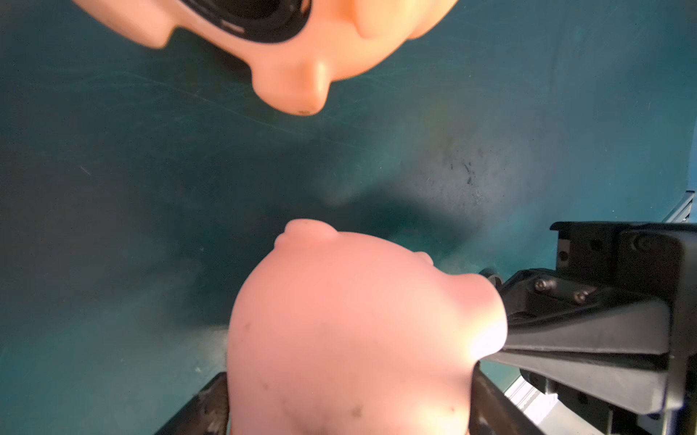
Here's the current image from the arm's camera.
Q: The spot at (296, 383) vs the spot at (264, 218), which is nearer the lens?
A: the spot at (296, 383)
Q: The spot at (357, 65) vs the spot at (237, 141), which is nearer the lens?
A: the spot at (357, 65)
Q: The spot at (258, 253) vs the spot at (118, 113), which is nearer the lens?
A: the spot at (118, 113)
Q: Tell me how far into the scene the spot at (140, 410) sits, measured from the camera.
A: 12.7 cm
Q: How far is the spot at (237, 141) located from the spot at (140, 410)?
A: 14.0 cm
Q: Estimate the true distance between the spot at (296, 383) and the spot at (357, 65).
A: 9.5 cm
